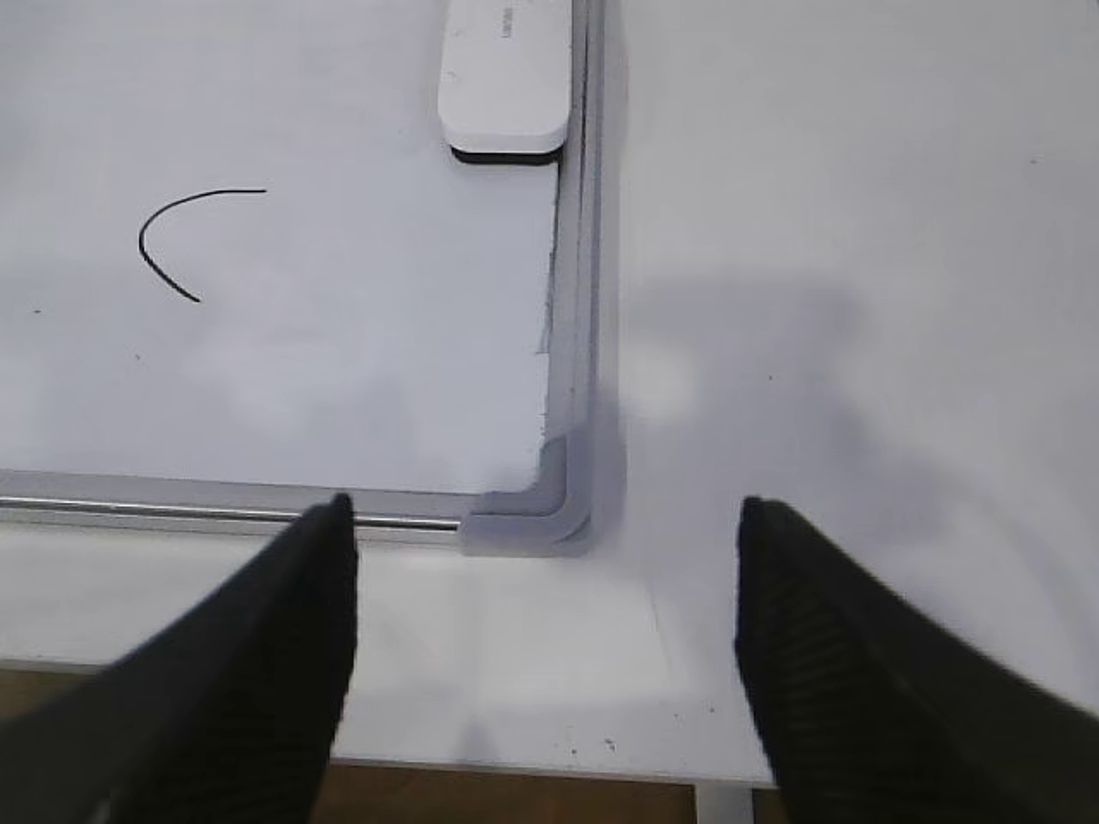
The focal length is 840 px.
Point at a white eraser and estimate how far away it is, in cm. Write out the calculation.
Position in the image: (505, 81)
Opposite edges: (440, 78), (570, 78)
Span in pixels = 570 - 440 = 130 px
Physical span ≈ 6.2 cm
Depth = focal length · physical span / span in pixels = 840 · 6.2 / 130 = 40.1 cm
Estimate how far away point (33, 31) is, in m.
0.461
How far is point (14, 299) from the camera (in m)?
0.371
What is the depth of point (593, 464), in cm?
34.0
